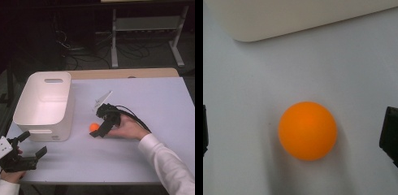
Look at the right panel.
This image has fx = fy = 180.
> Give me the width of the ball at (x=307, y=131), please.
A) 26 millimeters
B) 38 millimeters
B
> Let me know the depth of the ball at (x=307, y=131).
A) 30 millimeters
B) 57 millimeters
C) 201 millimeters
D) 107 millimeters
D
